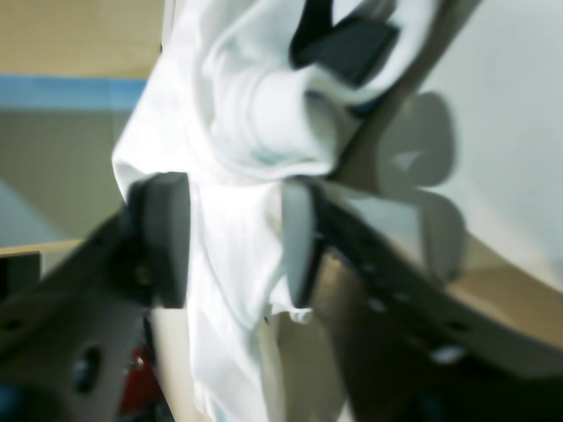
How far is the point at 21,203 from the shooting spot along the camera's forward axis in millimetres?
557

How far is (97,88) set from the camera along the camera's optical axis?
0.632 metres

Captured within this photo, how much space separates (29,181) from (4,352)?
68.4 centimetres

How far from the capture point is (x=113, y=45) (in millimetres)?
548

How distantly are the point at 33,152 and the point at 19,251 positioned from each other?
0.190 metres

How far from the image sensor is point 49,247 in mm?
568

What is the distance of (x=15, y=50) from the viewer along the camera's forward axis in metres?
0.505

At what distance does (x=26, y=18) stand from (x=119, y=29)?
13.6 cm

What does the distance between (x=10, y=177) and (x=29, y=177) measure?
0.099 ft

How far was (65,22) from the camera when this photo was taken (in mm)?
484

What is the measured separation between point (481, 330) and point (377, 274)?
0.064 ft

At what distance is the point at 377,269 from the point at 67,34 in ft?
2.141

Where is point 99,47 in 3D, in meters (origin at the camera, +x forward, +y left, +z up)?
(0.543, 0.324, 0.291)

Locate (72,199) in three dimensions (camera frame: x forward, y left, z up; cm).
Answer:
(58.5, 40.3, 2.2)

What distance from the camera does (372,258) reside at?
74mm

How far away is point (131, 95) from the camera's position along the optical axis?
2.134 feet

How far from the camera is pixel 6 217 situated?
546 millimetres

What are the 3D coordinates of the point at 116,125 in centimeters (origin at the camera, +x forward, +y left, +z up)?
(63.2, 33.8, 17.7)
